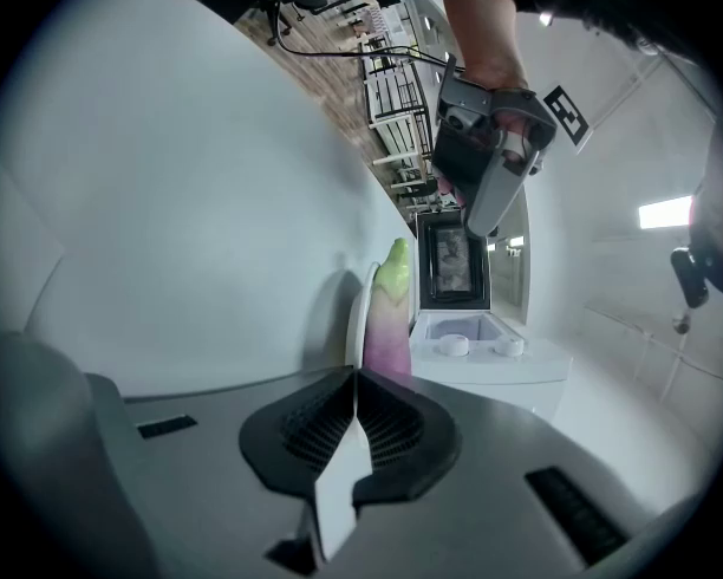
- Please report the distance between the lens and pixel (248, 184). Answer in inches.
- about 2.7 inches
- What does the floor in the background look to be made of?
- The floor looks like it is made of wood planks.
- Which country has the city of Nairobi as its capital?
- Kenya
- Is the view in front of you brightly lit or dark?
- The room is brightly lit, although the corners of the image are black.
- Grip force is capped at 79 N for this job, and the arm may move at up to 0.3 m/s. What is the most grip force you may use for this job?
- I may use a grip force of up to 79 N.
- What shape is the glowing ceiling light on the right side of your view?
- The glowing light looks like a bright rectangle.
